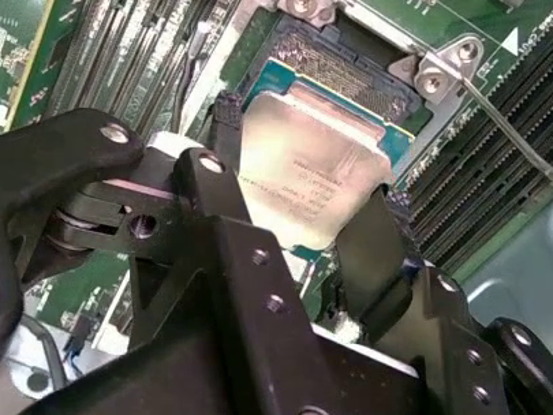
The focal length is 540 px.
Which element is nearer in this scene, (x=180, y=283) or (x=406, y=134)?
(x=180, y=283)

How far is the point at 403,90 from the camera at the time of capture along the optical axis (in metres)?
0.168

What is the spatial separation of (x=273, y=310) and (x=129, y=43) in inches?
4.55

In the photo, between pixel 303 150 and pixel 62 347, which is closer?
pixel 303 150

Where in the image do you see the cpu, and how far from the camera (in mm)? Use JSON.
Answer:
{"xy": [309, 172], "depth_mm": 149}

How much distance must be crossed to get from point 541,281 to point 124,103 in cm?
15.1

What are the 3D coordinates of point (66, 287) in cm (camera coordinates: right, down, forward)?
(-8.9, 3.4, 22.6)

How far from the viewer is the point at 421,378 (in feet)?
0.305

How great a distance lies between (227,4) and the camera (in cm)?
15.7

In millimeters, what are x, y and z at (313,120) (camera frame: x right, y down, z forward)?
(9, -22, 140)

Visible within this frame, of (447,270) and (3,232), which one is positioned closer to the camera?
(3,232)

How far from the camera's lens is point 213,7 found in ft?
0.515

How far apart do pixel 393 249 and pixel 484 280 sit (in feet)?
0.303

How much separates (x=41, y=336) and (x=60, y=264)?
0.143m

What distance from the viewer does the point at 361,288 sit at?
5.50 inches

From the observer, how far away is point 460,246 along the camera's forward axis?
204 mm

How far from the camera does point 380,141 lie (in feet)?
0.485

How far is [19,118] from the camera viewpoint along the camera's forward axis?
5.96 inches
